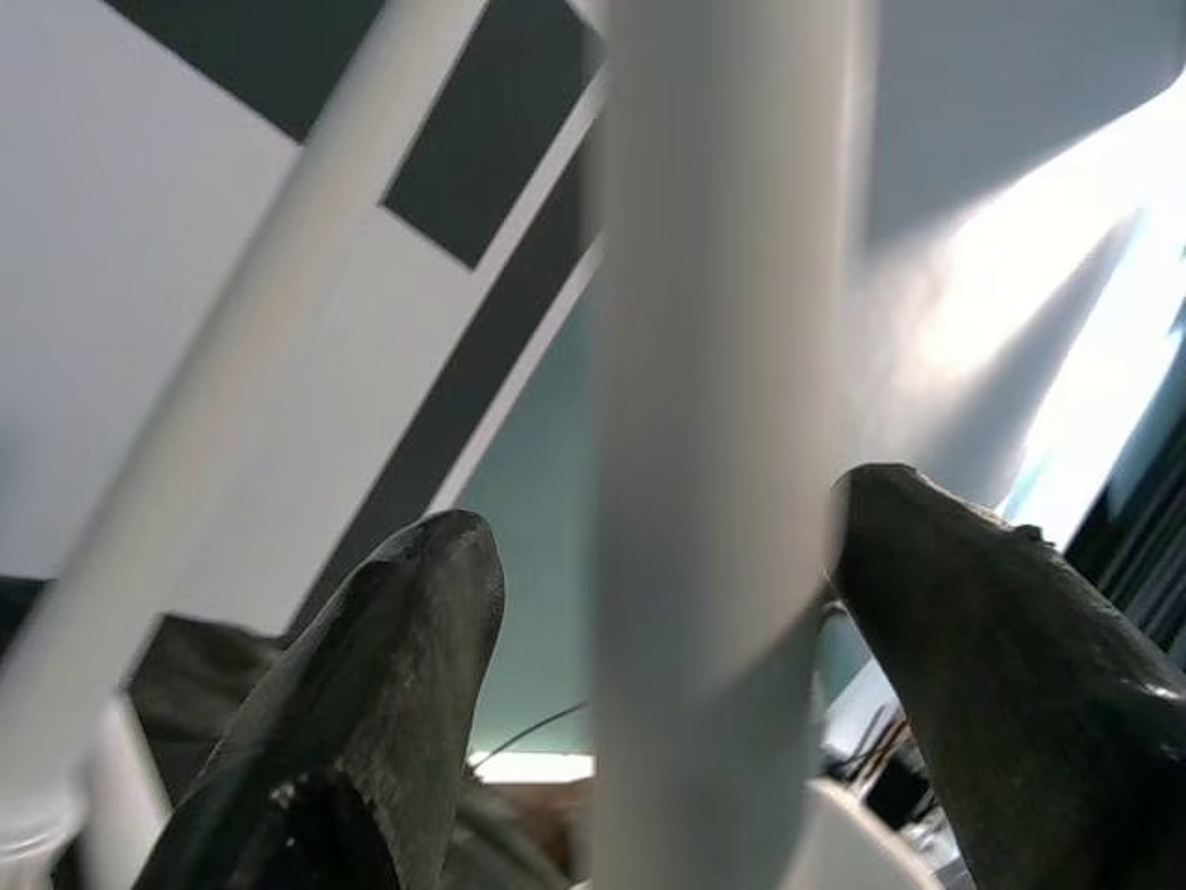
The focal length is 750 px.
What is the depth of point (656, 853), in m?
0.09
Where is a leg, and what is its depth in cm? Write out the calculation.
Pixel: (721, 445)
Opposite edges: (600, 439), (840, 449)
Size in pixels = sqrt((840 - 600)**2 + (449 - 439)**2) = 240 px
Actual size ~ 2.9 cm
Depth = focal length * actual size / size in pixels = 750 * 2.9 / 240 = 9.1 cm
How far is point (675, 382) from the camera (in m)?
0.08
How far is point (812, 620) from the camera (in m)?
0.09
